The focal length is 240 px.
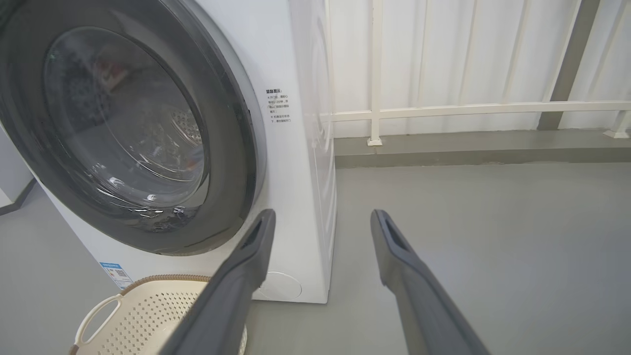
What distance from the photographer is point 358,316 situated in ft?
1.739

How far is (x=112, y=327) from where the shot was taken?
1.508 feet

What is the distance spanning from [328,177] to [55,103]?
522 mm

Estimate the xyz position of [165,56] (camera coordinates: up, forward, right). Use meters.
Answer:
(0.149, 0.292, -0.184)

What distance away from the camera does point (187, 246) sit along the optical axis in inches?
17.41

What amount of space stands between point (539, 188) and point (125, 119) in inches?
49.43

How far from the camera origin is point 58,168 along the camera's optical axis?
0.421 metres

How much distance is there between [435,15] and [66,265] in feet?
5.269

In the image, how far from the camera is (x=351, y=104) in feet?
3.660

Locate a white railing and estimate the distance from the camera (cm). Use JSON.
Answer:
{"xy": [468, 108], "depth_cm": 104.8}

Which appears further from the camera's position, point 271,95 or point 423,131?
point 423,131

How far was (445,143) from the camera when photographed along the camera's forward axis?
3.716ft

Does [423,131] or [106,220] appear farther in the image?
[423,131]

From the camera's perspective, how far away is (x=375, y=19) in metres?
0.909

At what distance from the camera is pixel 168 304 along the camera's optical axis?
540mm

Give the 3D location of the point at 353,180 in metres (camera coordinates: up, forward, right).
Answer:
(-0.013, 1.059, 0.167)

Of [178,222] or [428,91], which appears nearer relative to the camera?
[178,222]

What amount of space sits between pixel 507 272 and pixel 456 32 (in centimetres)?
89.5
